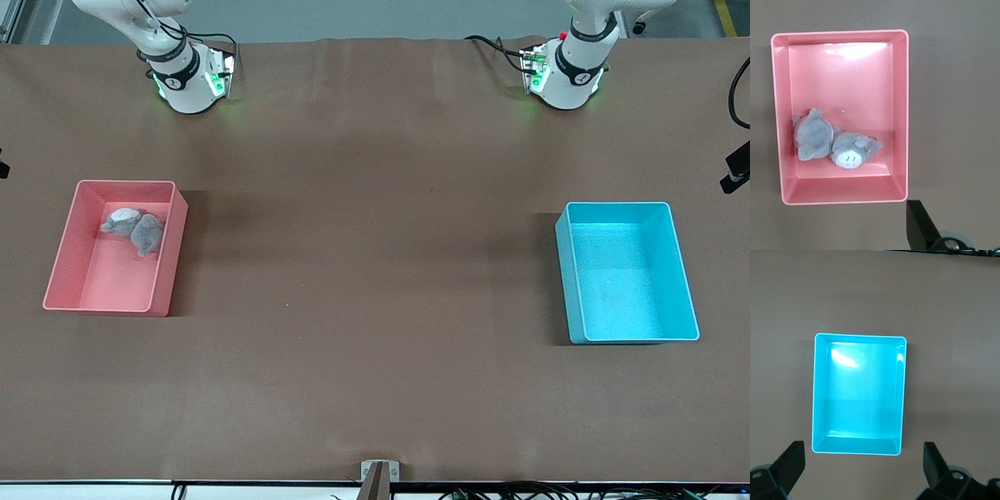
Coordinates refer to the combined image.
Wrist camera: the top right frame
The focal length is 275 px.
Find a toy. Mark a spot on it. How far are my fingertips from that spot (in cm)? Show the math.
Where the fingertips would meet: pixel (825, 205), depth ≈ 16.4 cm
Toy: pixel (835, 144), depth ≈ 54.8 cm
Forward = object depth − fingertip depth = 54.8 − 16.4 = 38.4 cm
Right of the fingertips ≈ -0.6 cm
Down from the fingertips ≈ 1.6 cm
Total distance = √(forward² + right² + down²) = √(38.4² + (-0.6)² + 1.6²) = 38.4 cm
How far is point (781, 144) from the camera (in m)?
0.520
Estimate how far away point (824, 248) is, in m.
0.644
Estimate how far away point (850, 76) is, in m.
0.582
